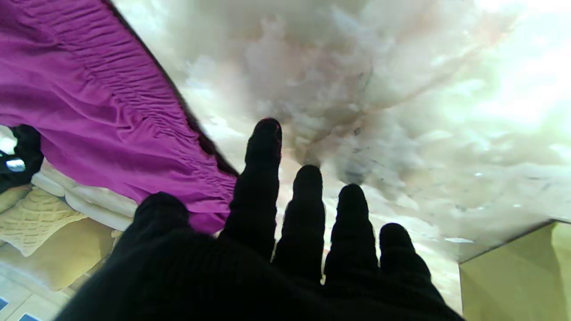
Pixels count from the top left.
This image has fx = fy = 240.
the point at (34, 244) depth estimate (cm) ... 77.3
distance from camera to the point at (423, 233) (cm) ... 19.4
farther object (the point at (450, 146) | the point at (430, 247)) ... point at (430, 247)
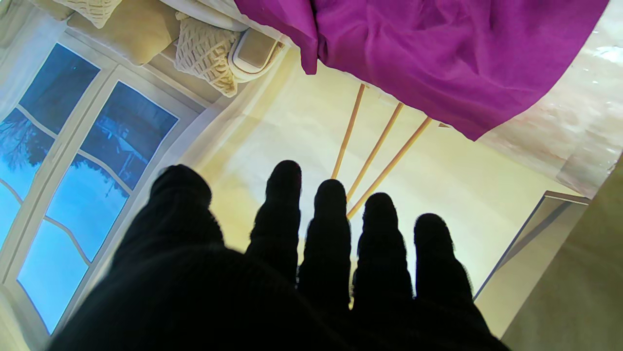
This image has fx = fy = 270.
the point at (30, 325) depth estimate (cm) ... 68.5
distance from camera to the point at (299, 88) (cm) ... 66.3
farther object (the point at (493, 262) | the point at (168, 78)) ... point at (168, 78)
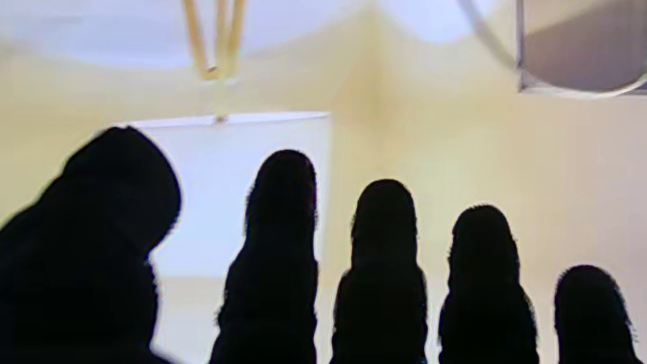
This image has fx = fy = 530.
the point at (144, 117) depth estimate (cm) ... 60.6
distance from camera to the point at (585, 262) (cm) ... 53.3
